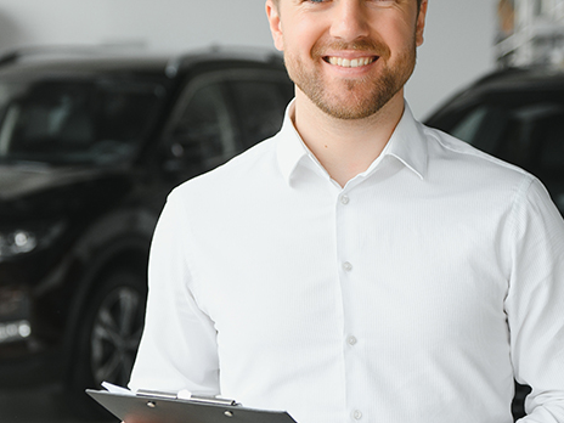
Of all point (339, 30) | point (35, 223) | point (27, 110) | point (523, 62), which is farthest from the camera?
point (523, 62)

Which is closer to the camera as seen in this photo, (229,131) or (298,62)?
(298,62)

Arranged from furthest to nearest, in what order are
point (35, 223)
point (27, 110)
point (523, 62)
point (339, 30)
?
1. point (523, 62)
2. point (27, 110)
3. point (35, 223)
4. point (339, 30)

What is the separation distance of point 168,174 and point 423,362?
11.5ft

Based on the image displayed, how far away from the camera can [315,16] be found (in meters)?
1.38

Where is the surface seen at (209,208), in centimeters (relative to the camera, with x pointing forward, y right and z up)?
(150, -9, 0)

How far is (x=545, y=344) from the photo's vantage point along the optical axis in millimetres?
1393

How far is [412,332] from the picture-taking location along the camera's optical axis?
1393 mm

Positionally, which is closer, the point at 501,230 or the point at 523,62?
the point at 501,230

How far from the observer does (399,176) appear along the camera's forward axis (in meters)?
1.45

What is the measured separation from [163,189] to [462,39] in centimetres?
563

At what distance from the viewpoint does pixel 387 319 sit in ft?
4.59

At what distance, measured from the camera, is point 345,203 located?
4.72 feet

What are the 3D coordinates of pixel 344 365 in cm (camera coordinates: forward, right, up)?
(141, 8, -19)

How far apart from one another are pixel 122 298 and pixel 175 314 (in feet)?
10.2

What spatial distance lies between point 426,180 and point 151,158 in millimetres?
3419

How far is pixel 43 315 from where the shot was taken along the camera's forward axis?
4223 mm

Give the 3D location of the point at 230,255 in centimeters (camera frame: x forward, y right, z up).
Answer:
(146, -6, -6)

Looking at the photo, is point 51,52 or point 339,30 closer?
point 339,30

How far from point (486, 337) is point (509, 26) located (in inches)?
524

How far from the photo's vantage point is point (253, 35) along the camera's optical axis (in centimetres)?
951

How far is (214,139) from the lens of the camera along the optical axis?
16.9 feet

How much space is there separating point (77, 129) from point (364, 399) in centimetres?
379
